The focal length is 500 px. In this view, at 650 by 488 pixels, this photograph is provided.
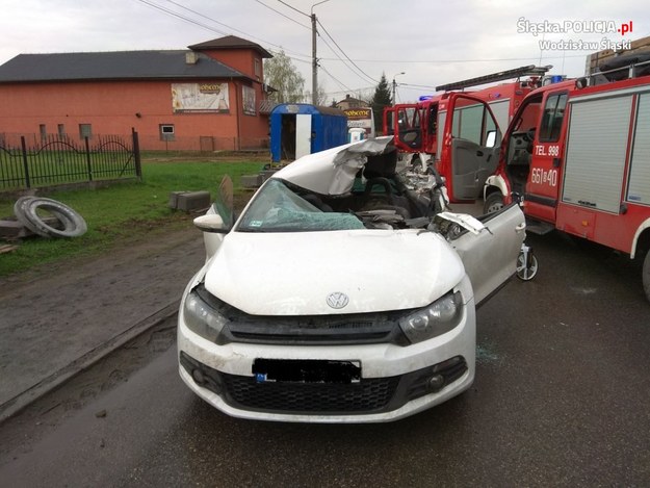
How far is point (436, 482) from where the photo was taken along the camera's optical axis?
8.16 ft

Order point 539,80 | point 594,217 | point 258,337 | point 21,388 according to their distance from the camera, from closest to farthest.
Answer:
point 258,337
point 21,388
point 594,217
point 539,80

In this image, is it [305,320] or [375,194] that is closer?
[305,320]

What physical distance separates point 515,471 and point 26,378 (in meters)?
3.33

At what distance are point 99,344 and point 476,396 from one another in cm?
304

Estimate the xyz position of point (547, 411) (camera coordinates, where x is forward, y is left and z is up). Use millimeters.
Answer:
(3113, -1391, -1047)

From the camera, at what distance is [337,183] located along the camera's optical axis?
4.68m

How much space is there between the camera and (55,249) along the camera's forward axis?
7270 mm

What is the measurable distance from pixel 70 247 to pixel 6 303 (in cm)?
243

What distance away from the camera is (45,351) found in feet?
13.3

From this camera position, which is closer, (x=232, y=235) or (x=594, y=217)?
(x=232, y=235)

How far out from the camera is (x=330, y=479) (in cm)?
253

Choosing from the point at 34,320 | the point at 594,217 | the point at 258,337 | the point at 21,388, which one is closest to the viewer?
the point at 258,337

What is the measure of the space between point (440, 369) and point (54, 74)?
148 feet

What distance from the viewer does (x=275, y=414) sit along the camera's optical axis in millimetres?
2598

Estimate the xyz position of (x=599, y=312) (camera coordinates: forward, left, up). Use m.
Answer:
(4.92, -2.71, -0.68)

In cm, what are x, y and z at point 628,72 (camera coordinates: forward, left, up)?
(536, -327, 185)

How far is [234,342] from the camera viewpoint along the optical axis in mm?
2613

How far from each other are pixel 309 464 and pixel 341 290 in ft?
3.09

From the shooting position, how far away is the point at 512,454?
2689 millimetres

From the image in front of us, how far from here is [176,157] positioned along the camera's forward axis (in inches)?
1275

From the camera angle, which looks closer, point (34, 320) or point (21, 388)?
point (21, 388)

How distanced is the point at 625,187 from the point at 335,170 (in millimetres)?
3172
